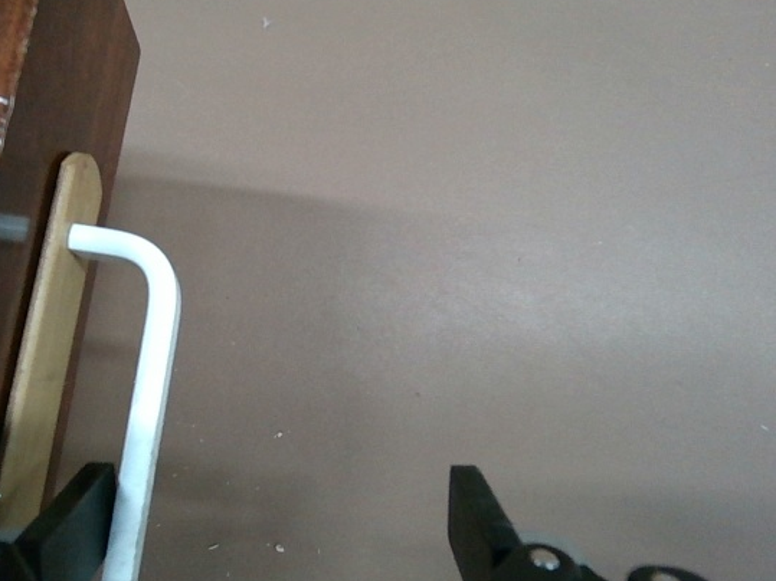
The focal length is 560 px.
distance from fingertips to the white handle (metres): 0.09
